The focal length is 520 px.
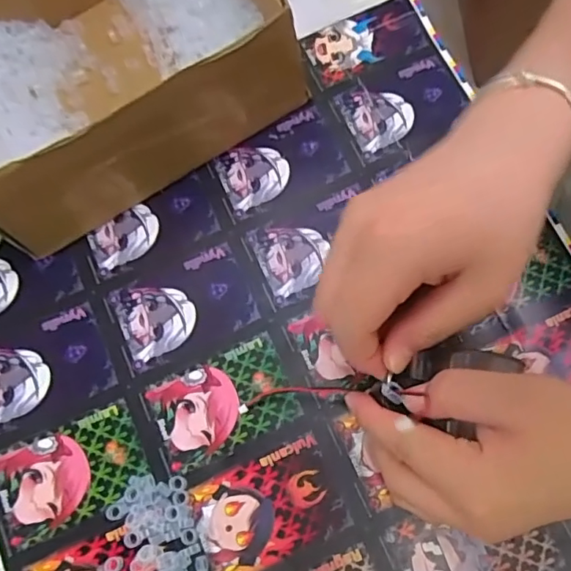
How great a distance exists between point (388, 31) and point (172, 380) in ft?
0.920

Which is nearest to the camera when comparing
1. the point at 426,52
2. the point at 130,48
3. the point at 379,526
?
the point at 379,526

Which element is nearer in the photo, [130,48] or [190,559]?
[190,559]

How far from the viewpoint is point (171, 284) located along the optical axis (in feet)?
1.140

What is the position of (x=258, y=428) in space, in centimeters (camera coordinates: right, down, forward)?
(-1.3, 8.5, 29.8)

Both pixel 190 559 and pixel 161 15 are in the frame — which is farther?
pixel 161 15

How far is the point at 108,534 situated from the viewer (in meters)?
0.291

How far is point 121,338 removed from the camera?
0.338m

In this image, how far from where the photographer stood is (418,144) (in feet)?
1.149

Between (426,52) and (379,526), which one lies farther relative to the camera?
(426,52)

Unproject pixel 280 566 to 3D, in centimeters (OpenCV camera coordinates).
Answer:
(-0.1, 15.2, 26.5)

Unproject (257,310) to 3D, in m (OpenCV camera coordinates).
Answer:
(-0.013, 0.019, 0.328)

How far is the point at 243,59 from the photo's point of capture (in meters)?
0.328

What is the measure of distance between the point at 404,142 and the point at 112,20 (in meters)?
0.228

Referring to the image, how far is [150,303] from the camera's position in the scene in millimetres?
344

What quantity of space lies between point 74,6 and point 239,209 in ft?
0.671

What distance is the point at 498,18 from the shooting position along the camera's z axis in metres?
1.057

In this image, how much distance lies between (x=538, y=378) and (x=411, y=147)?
0.191 meters

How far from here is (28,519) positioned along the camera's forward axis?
0.301m

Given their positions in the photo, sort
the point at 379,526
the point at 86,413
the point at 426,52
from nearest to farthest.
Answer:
the point at 379,526, the point at 86,413, the point at 426,52

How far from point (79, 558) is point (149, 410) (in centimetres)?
8.7

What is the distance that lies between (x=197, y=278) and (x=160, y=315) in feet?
0.104

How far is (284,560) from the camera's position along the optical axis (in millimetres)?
266
